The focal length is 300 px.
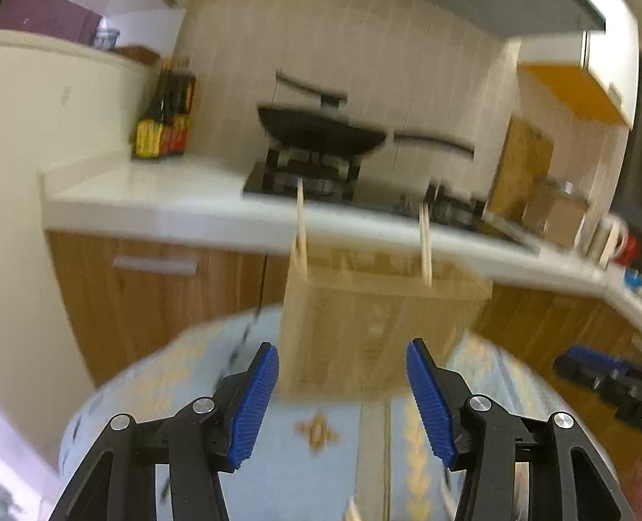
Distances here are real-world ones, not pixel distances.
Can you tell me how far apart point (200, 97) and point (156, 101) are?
243mm

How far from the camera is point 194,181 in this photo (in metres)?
0.508

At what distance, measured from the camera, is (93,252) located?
37.0 cm

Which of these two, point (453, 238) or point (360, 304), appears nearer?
point (360, 304)

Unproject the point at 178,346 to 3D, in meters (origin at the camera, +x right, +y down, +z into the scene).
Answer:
(-0.159, 0.092, 0.289)

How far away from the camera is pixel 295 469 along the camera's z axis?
19.9cm

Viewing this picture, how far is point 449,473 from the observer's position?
0.207 meters

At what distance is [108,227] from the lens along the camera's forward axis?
0.354 meters

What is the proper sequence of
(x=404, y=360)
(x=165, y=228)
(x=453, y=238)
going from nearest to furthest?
(x=404, y=360) → (x=165, y=228) → (x=453, y=238)

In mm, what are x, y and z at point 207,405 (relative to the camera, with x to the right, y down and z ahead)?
(-33, 41, 73)

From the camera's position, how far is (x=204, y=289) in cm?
43.4

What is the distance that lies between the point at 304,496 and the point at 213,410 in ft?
0.581

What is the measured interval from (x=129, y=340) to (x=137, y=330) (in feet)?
0.113

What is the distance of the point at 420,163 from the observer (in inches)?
39.39

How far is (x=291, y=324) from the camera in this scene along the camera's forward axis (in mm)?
223

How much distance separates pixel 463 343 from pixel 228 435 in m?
0.428

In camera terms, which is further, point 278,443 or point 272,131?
point 272,131

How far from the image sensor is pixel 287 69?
0.794 m

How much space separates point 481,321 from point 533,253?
227 mm

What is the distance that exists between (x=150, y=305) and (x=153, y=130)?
43.4 centimetres

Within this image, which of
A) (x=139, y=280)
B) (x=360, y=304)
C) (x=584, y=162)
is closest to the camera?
(x=360, y=304)

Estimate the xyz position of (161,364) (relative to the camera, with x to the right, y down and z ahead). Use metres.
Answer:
(-0.167, 0.104, 0.261)

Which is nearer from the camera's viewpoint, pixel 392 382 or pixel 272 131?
pixel 392 382
